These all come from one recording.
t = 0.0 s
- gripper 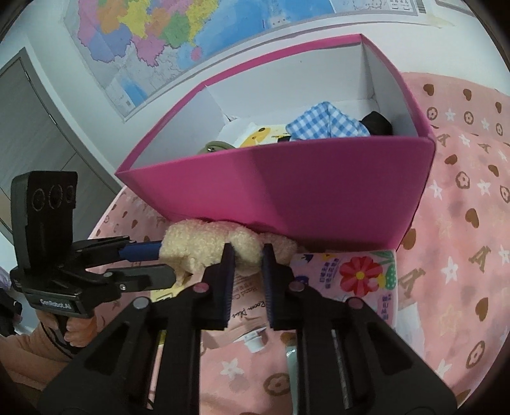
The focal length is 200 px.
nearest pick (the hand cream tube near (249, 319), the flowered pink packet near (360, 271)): the flowered pink packet
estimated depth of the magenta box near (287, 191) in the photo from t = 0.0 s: 10 centimetres
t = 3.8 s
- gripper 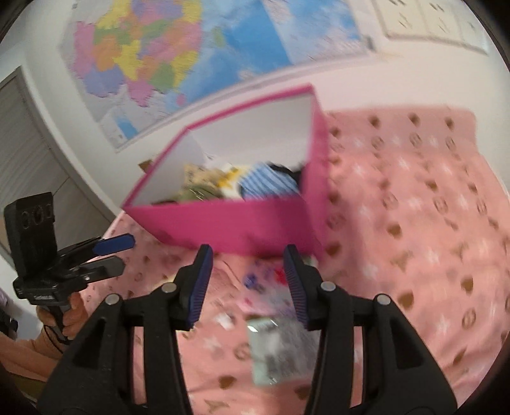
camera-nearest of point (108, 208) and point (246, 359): point (246, 359)
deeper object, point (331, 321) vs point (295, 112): point (295, 112)
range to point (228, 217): 17 centimetres
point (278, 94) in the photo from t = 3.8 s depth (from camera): 29 centimetres
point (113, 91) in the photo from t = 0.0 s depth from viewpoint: 50 centimetres
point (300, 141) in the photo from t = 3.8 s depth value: 35 centimetres
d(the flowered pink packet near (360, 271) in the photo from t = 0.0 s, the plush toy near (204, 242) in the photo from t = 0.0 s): 11 centimetres
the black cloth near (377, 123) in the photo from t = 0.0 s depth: 13 centimetres
